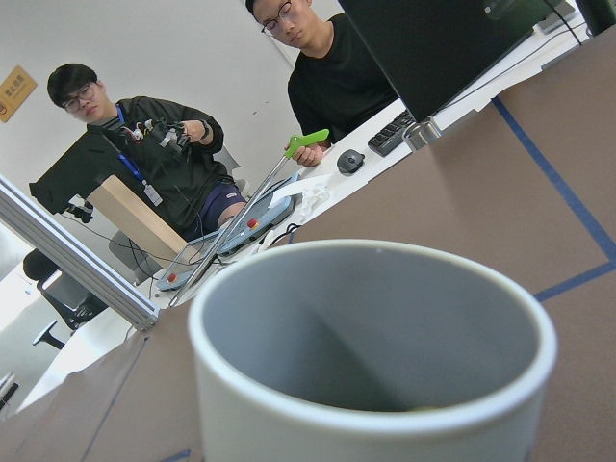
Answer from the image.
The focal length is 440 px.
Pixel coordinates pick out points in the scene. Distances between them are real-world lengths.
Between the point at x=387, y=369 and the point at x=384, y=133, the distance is 106.6 cm.
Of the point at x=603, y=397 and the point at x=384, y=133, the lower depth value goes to the point at x=603, y=397.
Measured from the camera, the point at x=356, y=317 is 14.0 cm away.
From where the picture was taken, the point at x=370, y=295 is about 13.7 cm away.
